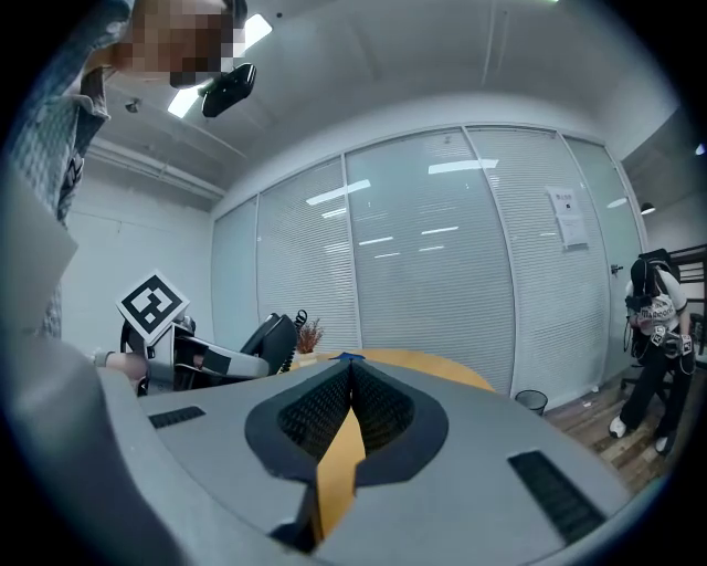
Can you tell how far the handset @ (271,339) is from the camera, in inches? 8.2 in
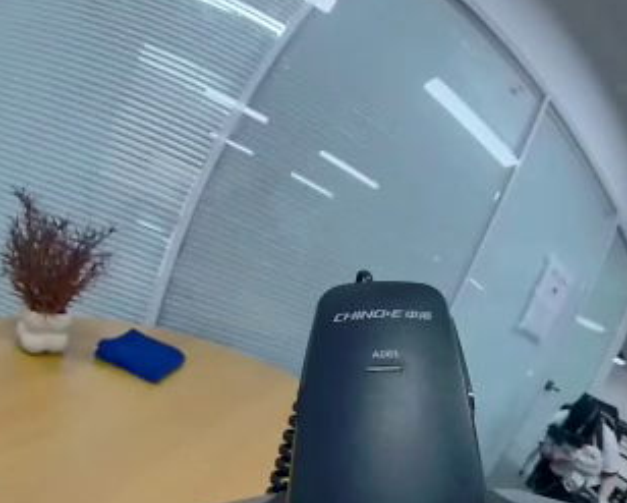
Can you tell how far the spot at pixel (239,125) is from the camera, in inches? 37.9 in
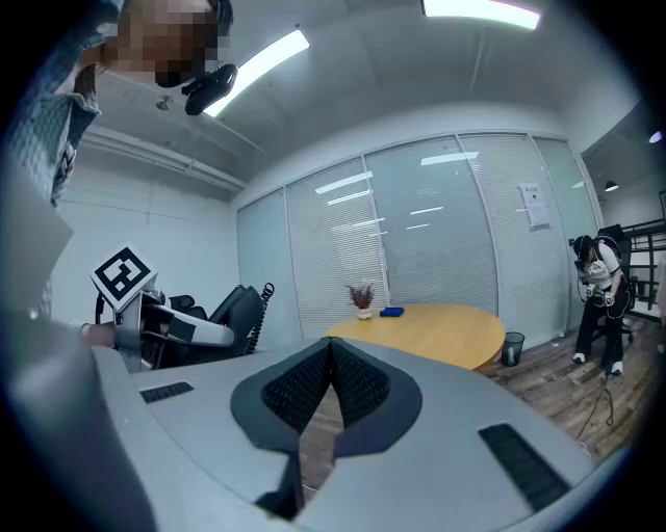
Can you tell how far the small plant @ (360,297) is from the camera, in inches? 41.4 in
